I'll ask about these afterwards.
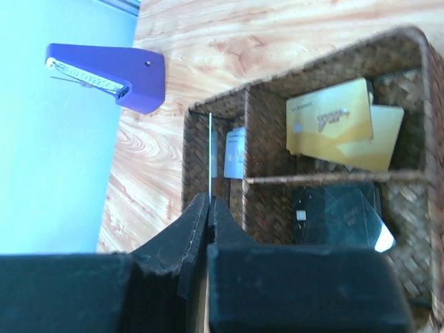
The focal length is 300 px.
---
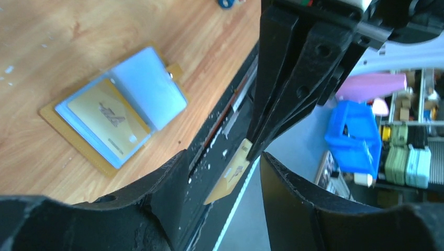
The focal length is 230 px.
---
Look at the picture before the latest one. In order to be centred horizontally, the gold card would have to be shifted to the left.
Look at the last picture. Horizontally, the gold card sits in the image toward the left.
